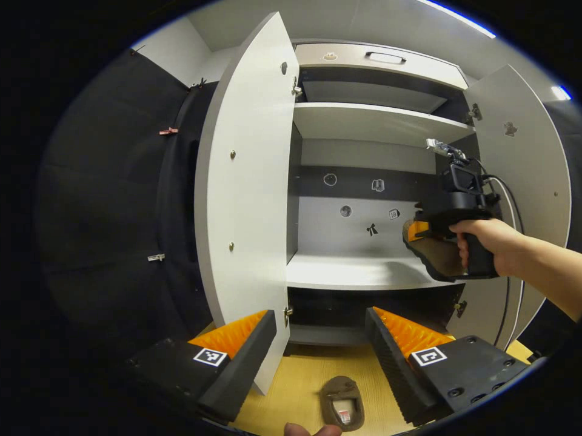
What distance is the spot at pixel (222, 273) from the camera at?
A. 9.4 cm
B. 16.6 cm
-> B
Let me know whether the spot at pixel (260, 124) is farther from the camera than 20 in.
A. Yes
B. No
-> B
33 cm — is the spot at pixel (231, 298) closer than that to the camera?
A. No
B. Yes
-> B
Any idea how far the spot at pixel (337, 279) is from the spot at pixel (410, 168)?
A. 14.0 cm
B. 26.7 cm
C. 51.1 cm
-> C
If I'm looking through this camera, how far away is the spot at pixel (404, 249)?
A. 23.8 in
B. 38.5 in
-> A
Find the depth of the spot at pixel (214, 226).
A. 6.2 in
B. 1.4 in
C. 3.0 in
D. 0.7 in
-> A
